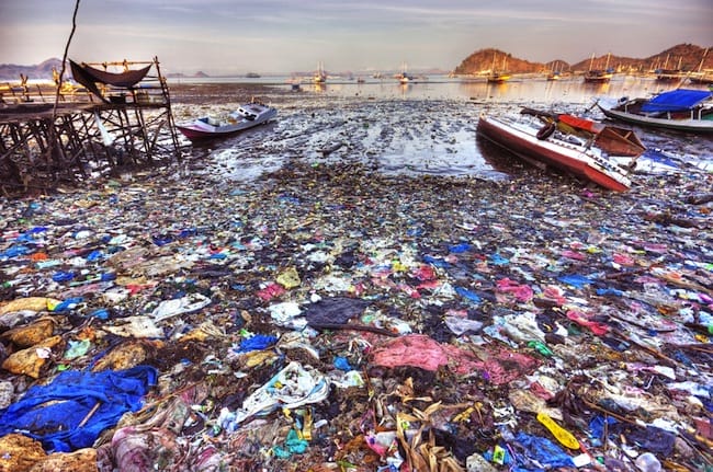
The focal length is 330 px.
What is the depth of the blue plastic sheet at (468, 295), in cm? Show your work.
Opposite edges: (455, 288), (480, 301)
Physical size ≈ 41.5 cm
Size in the image = sqrt((480 - 455)^2 + (301 - 288)^2) = 28 px
Depth = focal length * physical size / size in the image = 330 * 41.5 / 28 = 489.1 cm
